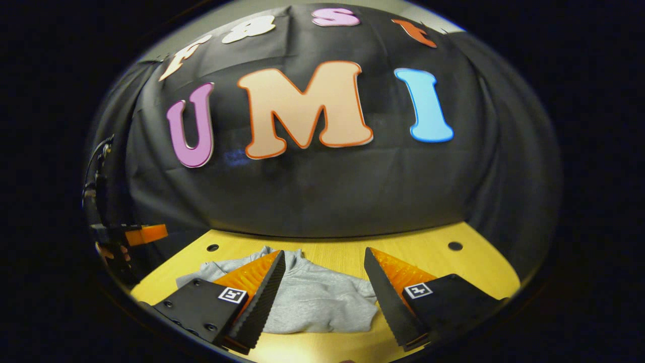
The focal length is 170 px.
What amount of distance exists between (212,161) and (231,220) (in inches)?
9.67

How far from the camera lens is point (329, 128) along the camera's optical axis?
0.409m

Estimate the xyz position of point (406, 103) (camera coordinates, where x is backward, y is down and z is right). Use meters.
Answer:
(-0.385, -0.283, 0.255)

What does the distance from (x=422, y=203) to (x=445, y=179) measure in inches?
4.86

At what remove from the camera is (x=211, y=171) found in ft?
1.447

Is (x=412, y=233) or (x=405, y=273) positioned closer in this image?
(x=405, y=273)

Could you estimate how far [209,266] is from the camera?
338mm

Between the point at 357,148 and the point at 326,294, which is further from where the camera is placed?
the point at 357,148

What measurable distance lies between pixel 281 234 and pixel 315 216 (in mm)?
147

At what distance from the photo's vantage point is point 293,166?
44.1cm

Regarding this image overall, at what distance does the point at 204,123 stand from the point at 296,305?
2.019ft

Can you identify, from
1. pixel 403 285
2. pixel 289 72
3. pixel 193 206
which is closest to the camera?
pixel 403 285

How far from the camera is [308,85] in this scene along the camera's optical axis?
37.3 centimetres

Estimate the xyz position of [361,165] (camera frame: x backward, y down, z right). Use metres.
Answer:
(-0.432, -0.064, 0.104)

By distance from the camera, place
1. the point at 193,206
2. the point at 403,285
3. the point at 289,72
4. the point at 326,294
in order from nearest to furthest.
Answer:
the point at 403,285 < the point at 326,294 < the point at 289,72 < the point at 193,206

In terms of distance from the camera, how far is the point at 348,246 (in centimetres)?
48.4

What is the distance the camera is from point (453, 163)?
0.403m

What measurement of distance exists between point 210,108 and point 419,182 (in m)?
0.716

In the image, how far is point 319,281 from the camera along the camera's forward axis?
0.320m

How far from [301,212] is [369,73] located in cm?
53.3

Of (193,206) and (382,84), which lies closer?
(382,84)

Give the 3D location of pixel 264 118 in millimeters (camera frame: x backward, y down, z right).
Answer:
(-394, -213, -163)

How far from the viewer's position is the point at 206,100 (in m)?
0.351
